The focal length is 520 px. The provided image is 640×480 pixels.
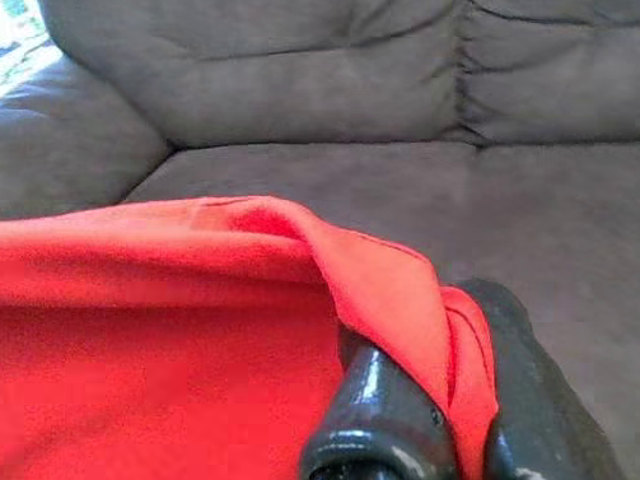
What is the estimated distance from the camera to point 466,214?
0.553m

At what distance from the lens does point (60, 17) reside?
33.51 inches

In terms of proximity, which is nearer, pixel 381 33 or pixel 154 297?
pixel 154 297

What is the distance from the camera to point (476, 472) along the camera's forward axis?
0.056 metres

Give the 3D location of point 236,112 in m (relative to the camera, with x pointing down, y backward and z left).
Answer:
(-0.188, -0.779, 0.124)

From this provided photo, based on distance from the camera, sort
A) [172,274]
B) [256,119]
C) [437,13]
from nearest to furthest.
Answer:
[172,274] < [437,13] < [256,119]

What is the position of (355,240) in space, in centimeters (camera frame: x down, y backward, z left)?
(0.0, -7.9, -0.5)

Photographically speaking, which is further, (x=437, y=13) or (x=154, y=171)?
(x=154, y=171)

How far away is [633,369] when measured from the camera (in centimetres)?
36.1

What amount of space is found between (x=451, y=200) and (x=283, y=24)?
332 mm

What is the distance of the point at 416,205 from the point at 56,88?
61.8 centimetres

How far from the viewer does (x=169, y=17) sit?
30.05 inches

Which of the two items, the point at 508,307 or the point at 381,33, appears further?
the point at 381,33

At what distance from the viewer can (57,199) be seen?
2.367 feet

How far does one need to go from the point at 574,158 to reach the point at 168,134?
61.2cm

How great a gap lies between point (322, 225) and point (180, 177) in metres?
0.726

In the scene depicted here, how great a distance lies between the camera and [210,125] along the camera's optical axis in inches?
32.01

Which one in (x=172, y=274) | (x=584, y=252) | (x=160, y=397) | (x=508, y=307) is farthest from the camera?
(x=584, y=252)

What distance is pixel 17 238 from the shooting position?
10.7 centimetres

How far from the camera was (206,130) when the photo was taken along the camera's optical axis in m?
0.820

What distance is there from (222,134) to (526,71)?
1.470 feet

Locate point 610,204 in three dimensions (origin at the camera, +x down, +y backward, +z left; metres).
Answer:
(-0.036, -0.507, -0.294)

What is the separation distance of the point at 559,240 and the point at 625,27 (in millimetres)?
271
